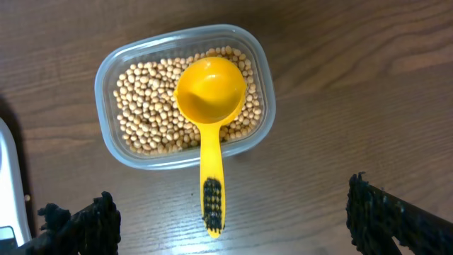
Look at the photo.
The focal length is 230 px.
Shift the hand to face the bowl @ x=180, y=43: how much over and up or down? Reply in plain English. I'd say 43mm left and 52mm up.
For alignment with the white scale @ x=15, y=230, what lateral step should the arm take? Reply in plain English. Approximately 244mm left.
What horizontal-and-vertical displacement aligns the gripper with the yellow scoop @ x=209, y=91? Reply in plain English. It needs 15mm left and 9mm up.
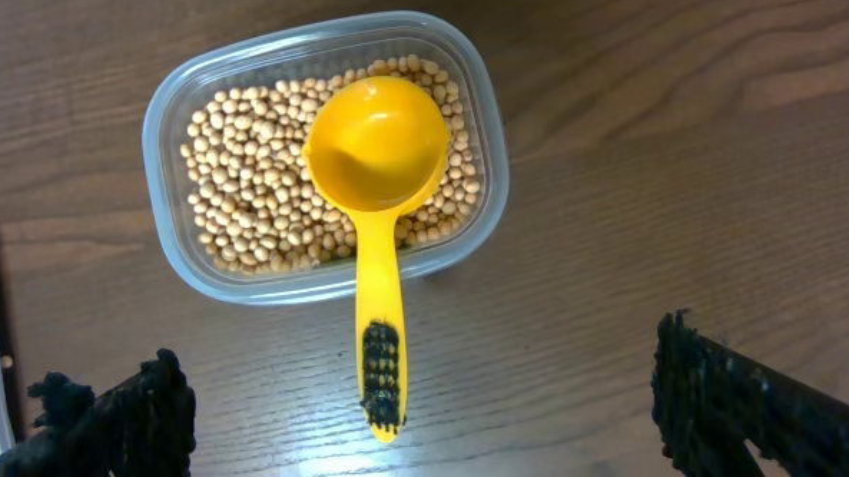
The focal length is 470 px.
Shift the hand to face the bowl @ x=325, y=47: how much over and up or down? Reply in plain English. I'd say 38mm left and 53mm up.
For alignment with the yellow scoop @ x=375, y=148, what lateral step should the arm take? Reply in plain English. Approximately 15mm left.
